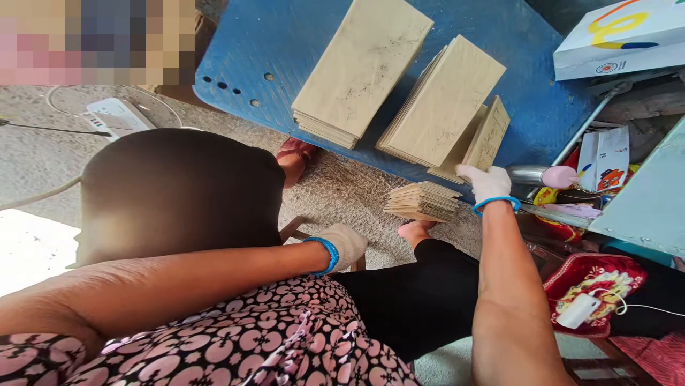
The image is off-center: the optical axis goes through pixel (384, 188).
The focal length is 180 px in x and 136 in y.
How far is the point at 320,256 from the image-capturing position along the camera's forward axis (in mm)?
233

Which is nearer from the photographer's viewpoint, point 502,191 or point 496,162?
point 502,191

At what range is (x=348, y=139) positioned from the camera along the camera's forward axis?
0.322 metres

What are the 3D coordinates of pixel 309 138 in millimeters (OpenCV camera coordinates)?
(-164, -144, 391)

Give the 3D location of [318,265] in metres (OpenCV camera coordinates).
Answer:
(-0.085, 0.129, 0.231)

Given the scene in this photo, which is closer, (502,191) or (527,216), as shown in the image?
(502,191)

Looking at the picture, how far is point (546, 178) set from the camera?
40.8cm

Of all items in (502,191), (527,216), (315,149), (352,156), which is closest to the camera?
(502,191)

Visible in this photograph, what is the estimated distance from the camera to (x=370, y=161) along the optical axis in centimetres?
42.4

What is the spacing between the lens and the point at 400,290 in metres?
0.361

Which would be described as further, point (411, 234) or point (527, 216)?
point (527, 216)

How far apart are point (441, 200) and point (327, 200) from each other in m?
0.380

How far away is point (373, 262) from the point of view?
73.4 cm

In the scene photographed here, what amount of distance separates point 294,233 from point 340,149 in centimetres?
34.7

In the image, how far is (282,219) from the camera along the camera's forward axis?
0.613m

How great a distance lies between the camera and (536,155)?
52.4 centimetres

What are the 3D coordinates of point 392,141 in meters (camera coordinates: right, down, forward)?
(0.013, -0.105, 0.303)

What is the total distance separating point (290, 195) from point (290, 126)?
0.320 meters

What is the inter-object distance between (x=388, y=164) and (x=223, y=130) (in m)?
0.492

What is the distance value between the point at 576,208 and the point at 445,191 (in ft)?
2.441

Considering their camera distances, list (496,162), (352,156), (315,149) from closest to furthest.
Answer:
(352,156), (496,162), (315,149)

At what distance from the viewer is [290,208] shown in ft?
1.988

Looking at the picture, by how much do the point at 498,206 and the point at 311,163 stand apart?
519 millimetres
